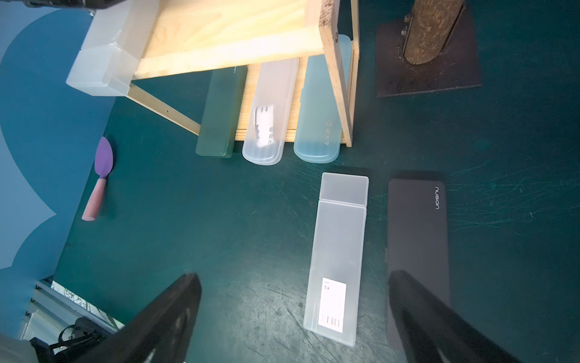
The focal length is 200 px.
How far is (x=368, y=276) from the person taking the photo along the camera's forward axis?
0.294 m

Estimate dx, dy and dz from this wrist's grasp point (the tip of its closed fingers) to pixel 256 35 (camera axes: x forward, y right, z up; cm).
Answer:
(8.8, -3.0, 16.7)

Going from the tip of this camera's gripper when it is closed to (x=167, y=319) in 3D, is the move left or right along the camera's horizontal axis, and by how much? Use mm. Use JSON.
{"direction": "left", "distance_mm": 44}

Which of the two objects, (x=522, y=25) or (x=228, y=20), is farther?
(x=522, y=25)

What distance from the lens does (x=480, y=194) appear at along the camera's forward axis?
0.273 meters

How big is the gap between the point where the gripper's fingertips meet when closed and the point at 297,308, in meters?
0.262

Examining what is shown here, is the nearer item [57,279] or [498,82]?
[498,82]

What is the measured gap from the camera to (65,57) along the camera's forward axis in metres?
0.536

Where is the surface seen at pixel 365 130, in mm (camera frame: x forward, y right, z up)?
(347, 130, 70)

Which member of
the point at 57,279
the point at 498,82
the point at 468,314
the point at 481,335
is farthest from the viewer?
the point at 57,279

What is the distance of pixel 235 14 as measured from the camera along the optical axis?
0.200 m

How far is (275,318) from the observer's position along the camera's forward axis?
321mm

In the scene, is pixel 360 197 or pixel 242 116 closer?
pixel 360 197

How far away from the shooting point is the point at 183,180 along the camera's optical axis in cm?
45.8

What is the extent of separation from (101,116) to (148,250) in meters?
0.437

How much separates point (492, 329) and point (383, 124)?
0.280m

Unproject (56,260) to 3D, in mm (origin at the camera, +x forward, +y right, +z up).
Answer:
(548, -628, -217)

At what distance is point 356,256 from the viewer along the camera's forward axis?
28.6 cm

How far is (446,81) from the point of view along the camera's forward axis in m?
0.318

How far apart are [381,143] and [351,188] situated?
0.091 meters

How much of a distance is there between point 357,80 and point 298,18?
9.21 inches

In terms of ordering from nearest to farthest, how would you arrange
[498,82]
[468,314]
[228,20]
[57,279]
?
[228,20] → [468,314] → [498,82] → [57,279]

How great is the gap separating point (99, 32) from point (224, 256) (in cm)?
34.2

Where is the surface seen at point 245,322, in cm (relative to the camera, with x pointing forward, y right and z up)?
(33.6, -7.2, -22.8)

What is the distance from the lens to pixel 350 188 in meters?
0.310

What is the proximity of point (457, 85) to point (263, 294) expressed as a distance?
0.434m

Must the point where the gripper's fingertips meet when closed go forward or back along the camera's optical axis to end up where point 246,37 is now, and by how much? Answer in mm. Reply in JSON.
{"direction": "forward", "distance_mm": 92}
